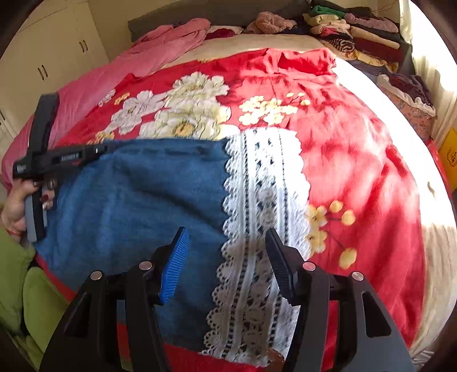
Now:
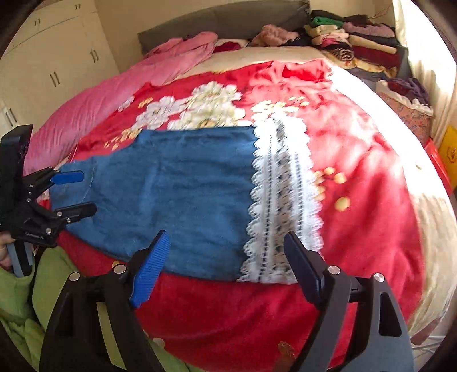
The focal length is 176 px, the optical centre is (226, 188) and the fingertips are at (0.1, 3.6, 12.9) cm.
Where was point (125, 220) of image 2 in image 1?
[82, 252]
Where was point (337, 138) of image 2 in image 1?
[349, 156]
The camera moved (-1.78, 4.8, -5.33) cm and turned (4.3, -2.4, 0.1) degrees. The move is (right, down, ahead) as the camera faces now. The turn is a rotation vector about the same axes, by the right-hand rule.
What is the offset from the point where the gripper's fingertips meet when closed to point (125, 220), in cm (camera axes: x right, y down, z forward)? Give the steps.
Match in image 1: (82, 252)
Lens distortion: too large to triangulate
Depth ≈ 20.0 cm
Right of the camera ≈ -13.3 cm
Down from the camera ≈ 4.2 cm
From the fingertips = (right, down, depth) − fingertips = (-13.3, 4.2, 20.0) − (0.1, 3.6, 12.9) = (-13.4, 0.6, 7.1) cm
Is that point where the fingertips would close? no
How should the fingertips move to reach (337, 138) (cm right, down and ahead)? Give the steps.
Match in image 1: (349, 156)
Lens distortion: too large to triangulate
Depth ≈ 20.8 cm
Right of the camera ≈ 15.9 cm
Down from the camera ≈ -7.2 cm
From the fingertips = (right, down, depth) − fingertips = (15.9, -7.2, 20.8) − (0.1, 3.6, 12.9) = (15.8, -10.8, 7.9) cm
Is that point where the fingertips would close? no
